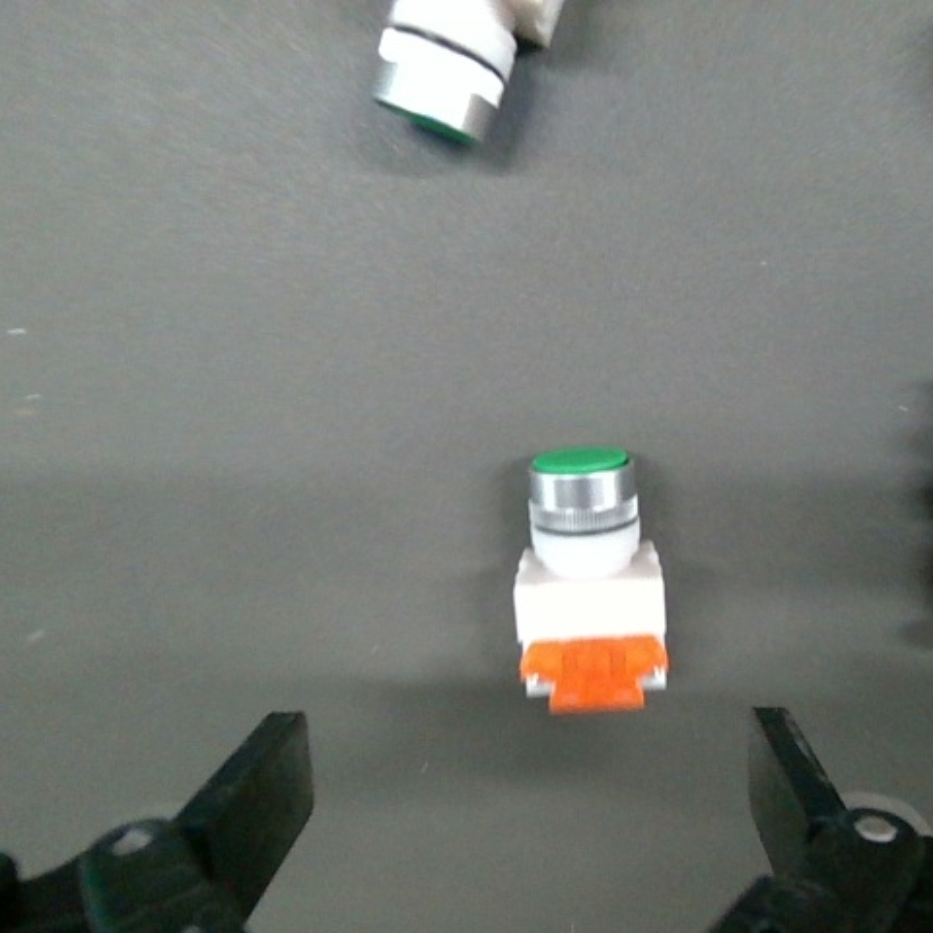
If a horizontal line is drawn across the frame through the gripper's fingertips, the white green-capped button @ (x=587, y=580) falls above it.
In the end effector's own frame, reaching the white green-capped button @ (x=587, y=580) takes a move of 12 millimeters to the right, 35 millimeters up and 23 millimeters forward.
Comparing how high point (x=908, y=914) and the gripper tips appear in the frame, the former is lower.
